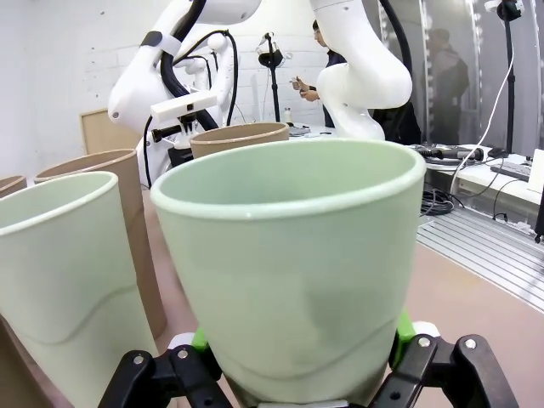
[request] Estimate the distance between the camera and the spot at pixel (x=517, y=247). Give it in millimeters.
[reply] 552 mm
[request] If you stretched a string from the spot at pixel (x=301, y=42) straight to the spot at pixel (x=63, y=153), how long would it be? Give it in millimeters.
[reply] 2934 mm
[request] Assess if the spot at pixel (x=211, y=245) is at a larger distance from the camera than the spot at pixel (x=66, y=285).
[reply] No
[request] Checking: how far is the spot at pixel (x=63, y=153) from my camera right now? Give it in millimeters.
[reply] 2586 mm
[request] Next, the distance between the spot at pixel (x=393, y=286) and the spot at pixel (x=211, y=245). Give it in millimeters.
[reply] 47 mm
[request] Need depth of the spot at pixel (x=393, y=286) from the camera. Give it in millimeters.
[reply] 75 mm
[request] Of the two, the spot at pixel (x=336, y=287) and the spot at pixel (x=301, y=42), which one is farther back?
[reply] The spot at pixel (x=301, y=42)
